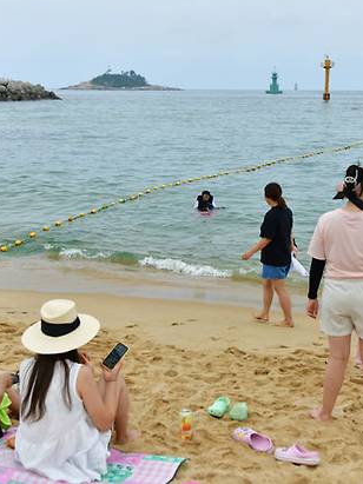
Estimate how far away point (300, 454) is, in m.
3.81
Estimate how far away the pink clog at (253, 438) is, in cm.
402.3
